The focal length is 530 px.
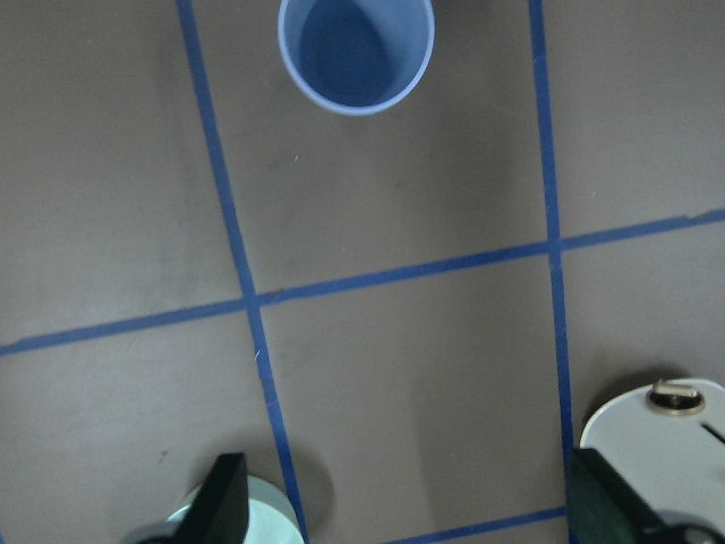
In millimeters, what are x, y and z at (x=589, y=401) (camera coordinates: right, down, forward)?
(187, 106, 434)

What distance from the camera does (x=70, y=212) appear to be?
1.203ft

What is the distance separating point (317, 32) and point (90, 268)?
0.23 meters

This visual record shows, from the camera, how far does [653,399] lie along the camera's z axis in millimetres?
395

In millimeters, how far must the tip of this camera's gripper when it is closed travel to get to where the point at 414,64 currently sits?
219

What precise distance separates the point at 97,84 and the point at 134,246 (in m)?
0.11

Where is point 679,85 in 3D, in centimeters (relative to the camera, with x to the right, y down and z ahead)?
(22.8, -13.6, 37.9)

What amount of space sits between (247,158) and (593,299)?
0.932ft

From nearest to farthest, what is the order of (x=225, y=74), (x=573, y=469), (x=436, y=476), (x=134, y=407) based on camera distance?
1. (x=573, y=469)
2. (x=225, y=74)
3. (x=134, y=407)
4. (x=436, y=476)

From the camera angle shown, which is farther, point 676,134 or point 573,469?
point 676,134

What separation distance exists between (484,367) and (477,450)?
2.90 inches

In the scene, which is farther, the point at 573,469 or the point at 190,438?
the point at 190,438

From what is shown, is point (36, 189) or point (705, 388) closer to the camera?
point (36, 189)

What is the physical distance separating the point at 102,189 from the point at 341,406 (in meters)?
0.24

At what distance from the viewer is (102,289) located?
38.1cm

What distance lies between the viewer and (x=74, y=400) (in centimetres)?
39.9

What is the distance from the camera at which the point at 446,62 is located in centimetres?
36.3

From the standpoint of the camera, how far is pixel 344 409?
1.372ft

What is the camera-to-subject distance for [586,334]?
1.378 feet

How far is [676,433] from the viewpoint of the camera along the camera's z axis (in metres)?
0.43

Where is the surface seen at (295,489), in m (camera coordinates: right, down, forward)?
(-0.056, 0.176, 0.431)

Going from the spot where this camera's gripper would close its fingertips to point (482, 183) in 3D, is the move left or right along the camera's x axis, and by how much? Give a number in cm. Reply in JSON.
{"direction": "right", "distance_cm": 7.4}

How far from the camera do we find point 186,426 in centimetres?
41.1

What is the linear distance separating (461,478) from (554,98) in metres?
0.31

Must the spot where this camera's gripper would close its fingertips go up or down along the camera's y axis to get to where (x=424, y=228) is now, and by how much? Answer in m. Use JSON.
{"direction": "up", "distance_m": 0.091}

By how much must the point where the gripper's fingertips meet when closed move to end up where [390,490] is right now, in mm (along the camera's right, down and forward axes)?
(10, 122, 278)

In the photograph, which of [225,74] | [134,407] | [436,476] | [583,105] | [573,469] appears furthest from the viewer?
[436,476]
